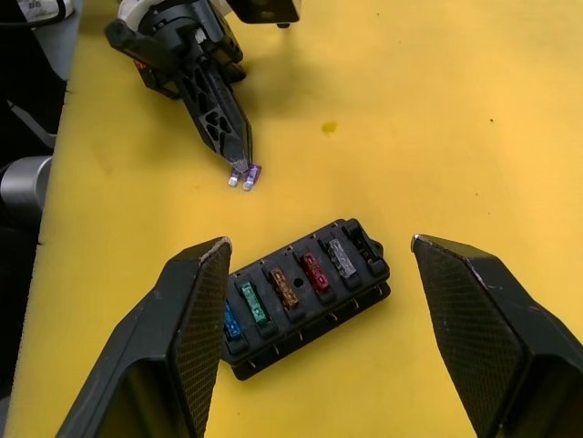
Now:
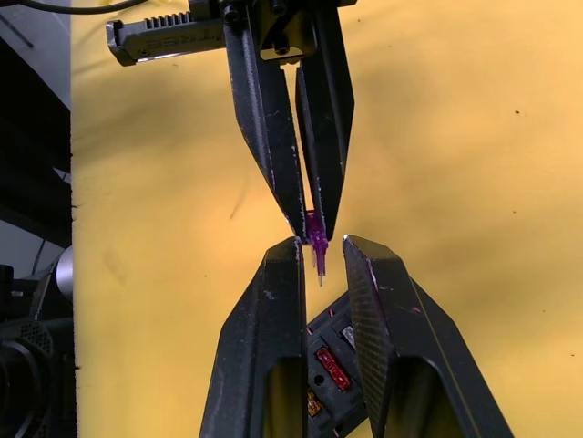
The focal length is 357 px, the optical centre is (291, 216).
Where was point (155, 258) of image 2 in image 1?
[149, 159]
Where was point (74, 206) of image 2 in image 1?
[68, 91]
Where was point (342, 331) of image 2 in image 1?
[329, 243]
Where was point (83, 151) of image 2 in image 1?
[92, 46]
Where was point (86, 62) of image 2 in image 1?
out of view
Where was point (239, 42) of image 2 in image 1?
moved
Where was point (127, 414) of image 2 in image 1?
[86, 295]
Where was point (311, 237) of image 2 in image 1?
moved
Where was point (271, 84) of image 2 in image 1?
moved
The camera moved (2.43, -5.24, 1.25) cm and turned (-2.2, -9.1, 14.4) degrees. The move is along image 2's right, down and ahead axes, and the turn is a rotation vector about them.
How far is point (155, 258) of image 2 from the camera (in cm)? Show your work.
Match in image 1: (149, 159)
Lens distortion: small
Corrected for the turn = (149, 159) rotated by (2.2, 9.1, -14.4) degrees = (199, 177)
Parallax in y = 177 - 258 = -81 px
Pixels from centre = 177 - 216 = -39 px
Depth = (focal length · move down - pixels from centre · move ahead) / parallax = (357 · (-5.24) - (-39) · 1.25) / (-81) = (-1870.68 - (-48.75)) / (-81) = -1821.93 / (-81) = 22.5 cm
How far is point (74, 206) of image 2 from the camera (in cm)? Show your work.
Match in image 1: (68, 91)
Lens distortion: small
Corrected for the turn = (68, 91) rotated by (2.2, 9.1, -14.4) degrees = (115, 136)
Parallax in y = 136 - 206 = -70 px
Pixels from centre = 136 - 216 = -80 px
Depth = (focal length · move down - pixels from centre · move ahead) / parallax = (357 · (-5.24) - (-80) · 1.25) / (-70) = (-1870.68 - (-100)) / (-70) = -1770.68 / (-70) = 25.3 cm
